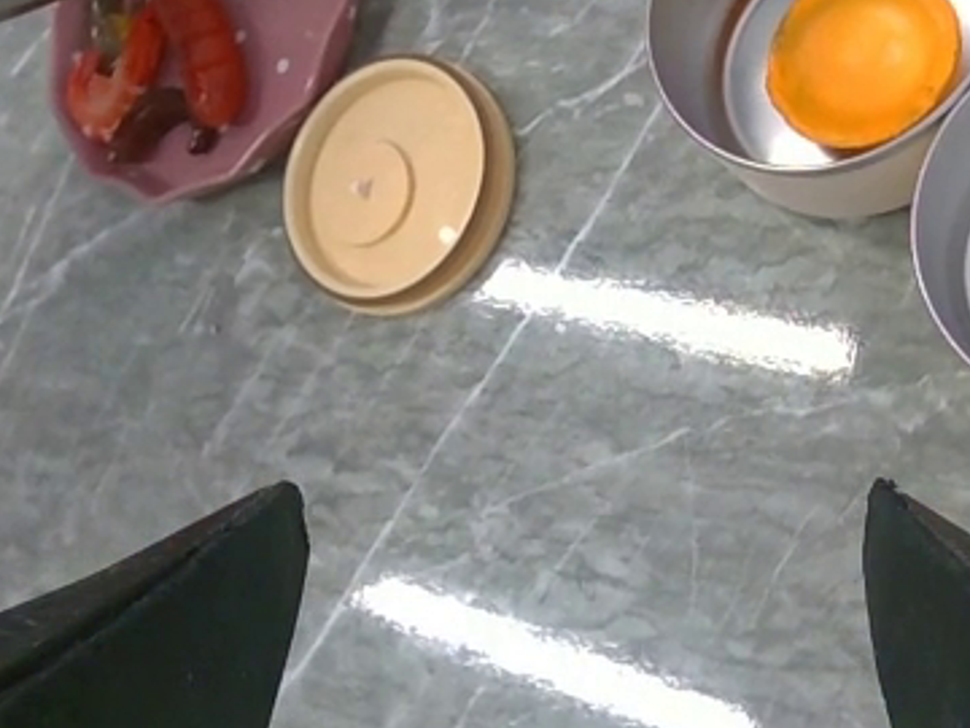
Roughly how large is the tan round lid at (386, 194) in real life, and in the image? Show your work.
Actual size ≈ 10.5 cm
Edge pixels: (386, 60), (386, 297)
Apparent size = 297 − 60 = 237 px
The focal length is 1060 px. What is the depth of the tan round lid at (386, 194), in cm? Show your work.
Depth = focal length × actual size ÷ apparent size = 1060 × 10.5 ÷ 237 = 47.0 cm
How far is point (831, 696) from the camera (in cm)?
36.2
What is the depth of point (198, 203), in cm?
52.0
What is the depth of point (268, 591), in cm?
13.3
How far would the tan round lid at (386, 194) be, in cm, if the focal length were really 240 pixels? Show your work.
Depth = focal length × actual size ÷ apparent size = 240 × 10.5 ÷ 237 = 10.6 cm
